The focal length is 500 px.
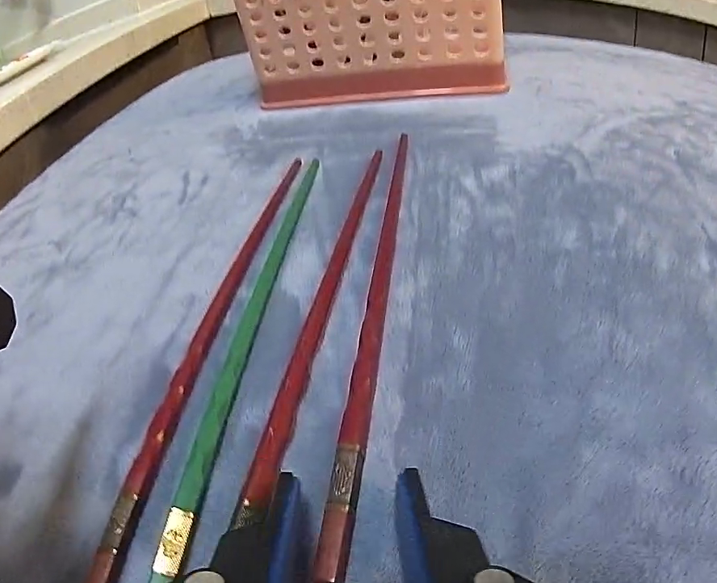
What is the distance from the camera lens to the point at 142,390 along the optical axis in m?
0.166

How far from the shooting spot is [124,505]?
126mm

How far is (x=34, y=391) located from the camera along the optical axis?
0.175 m

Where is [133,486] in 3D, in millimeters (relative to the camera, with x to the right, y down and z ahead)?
(-68, 56, 131)

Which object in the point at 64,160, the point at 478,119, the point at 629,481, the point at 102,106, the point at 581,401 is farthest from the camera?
the point at 102,106

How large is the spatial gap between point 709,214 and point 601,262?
0.080 metres

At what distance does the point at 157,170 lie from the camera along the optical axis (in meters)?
0.312

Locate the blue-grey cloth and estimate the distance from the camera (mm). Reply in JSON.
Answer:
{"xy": [631, 324], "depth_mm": 153}

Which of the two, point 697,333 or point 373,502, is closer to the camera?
point 373,502

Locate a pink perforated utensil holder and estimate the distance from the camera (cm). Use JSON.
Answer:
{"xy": [371, 8], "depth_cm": 29.6}

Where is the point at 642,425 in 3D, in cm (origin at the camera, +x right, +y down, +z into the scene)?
(8.2, 3.6, 12.4)

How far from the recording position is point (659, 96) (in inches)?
12.29

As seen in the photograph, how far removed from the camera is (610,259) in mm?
178

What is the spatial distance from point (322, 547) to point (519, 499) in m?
0.052

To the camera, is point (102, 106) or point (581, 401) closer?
point (581, 401)

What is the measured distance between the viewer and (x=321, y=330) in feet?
0.564

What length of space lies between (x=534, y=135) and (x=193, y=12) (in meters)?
0.657

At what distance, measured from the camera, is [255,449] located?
0.140 metres

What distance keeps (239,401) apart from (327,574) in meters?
0.066
